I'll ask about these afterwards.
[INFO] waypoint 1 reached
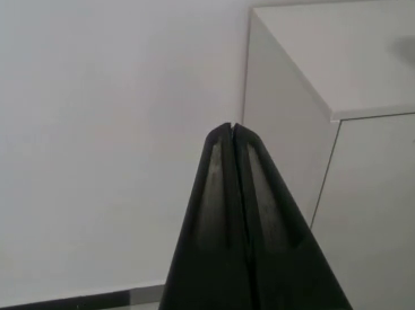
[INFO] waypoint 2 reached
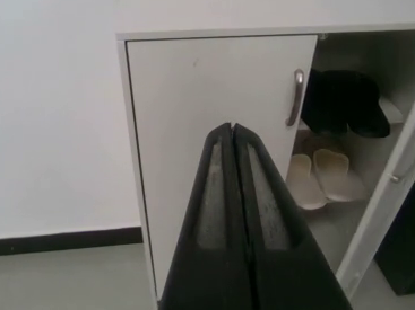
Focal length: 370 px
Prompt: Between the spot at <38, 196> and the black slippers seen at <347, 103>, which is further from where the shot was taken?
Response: The spot at <38, 196>

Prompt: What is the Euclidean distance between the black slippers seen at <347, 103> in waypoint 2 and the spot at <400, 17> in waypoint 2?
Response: Approx. 8.2 in

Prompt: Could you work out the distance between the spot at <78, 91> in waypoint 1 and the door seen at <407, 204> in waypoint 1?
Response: Approx. 19.8 in

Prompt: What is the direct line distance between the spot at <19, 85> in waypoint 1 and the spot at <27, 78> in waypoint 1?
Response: Approx. 0.7 in

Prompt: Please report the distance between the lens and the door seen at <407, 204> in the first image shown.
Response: Approx. 18.1 in

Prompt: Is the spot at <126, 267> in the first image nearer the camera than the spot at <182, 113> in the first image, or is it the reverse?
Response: The spot at <182, 113> in the first image

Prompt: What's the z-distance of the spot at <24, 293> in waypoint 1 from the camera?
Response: Approx. 35.3 in

